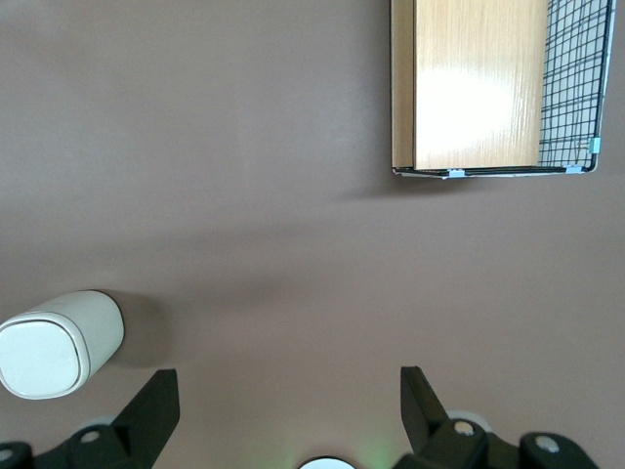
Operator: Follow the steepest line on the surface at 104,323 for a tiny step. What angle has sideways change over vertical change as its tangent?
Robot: 3 deg
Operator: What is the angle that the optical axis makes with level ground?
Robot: 80 deg
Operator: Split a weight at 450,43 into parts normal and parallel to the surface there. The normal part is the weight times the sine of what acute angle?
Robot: 88 deg
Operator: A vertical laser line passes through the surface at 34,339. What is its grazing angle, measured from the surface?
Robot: 89 deg
